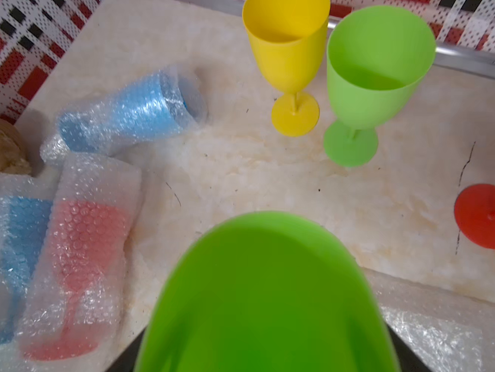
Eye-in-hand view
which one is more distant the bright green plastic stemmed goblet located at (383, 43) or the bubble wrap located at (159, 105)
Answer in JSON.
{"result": "bubble wrap"}

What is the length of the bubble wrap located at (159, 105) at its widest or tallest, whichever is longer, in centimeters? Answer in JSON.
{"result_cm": 24.0}

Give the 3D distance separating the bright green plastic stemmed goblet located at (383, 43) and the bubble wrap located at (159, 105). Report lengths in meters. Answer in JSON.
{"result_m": 0.279}

